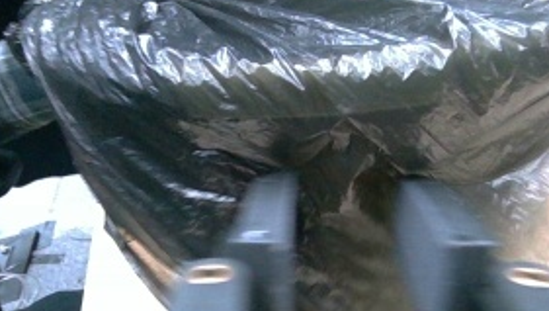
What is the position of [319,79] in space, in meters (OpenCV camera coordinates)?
(0.010, -0.016, 0.091)

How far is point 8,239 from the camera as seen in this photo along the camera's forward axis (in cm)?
142.7

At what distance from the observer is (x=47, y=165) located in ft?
4.48

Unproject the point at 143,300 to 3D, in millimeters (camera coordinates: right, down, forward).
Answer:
(-90, 101, 297)

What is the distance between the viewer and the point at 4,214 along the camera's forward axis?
1546 mm

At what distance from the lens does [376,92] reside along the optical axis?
0.09 metres

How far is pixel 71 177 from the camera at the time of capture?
1704 mm

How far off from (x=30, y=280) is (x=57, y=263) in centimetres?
9.4

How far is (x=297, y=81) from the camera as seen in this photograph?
92 mm

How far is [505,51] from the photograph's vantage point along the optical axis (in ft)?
0.28

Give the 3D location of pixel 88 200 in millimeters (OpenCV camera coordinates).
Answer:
(-660, 162, 1555)

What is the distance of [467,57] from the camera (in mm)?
87

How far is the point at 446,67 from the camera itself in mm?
86
